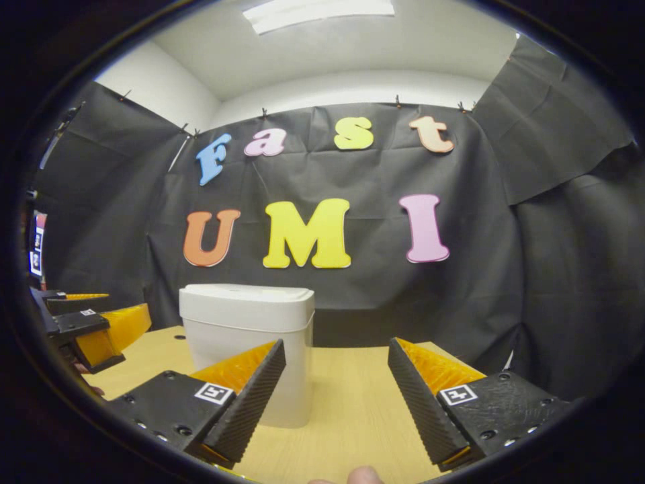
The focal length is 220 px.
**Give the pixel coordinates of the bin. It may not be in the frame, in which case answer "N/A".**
(217,337)

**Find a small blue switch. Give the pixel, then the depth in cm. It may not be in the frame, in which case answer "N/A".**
N/A

